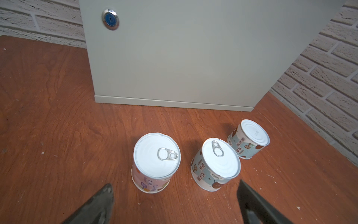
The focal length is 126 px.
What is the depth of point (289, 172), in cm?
34.1
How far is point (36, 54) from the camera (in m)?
0.365
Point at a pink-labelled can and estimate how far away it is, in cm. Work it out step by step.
Position in the image: (156, 163)
Endpoints: (133, 160), (179, 166)
Apparent size = sqrt((179 - 133)^2 + (166 - 160)^2) = 46 px
True size: about 6.9 cm
Distance from the camera = focal length * true size / apparent size = 126 * 6.9 / 46 = 18.9 cm
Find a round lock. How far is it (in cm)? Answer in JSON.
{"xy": [110, 19], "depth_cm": 20.7}
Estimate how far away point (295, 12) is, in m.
0.272
